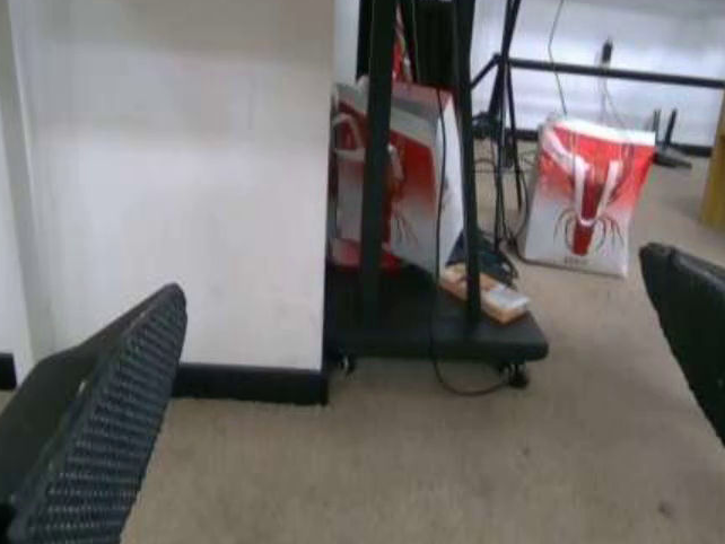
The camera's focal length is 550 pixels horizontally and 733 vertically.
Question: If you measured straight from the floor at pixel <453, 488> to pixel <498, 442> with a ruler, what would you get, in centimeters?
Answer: 12.9 centimeters

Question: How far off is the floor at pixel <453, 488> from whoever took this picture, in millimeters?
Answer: 817 millimeters

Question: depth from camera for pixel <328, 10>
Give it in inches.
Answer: 30.2 inches

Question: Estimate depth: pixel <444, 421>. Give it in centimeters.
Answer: 94.1 centimeters

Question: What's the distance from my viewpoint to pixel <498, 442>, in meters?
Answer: 0.905 meters

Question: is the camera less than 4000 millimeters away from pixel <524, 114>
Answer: yes

